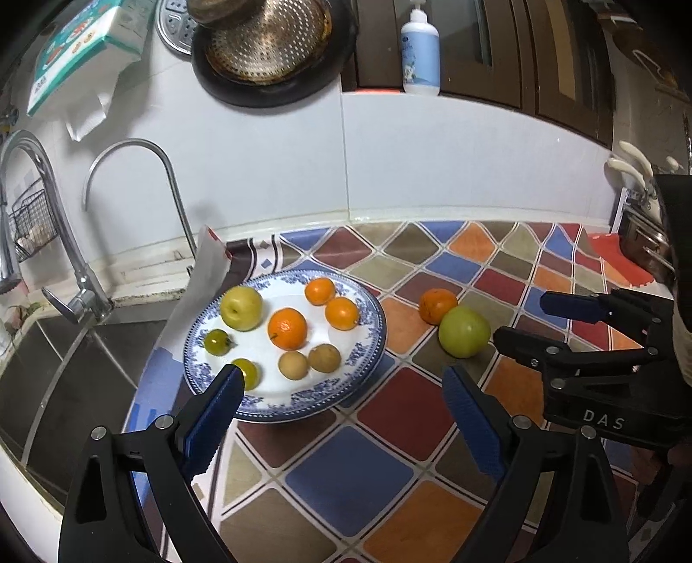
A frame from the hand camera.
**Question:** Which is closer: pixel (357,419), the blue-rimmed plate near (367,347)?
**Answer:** pixel (357,419)

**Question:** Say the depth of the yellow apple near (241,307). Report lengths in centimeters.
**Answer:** 25.9 centimeters

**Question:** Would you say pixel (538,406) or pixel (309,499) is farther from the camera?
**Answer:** pixel (538,406)

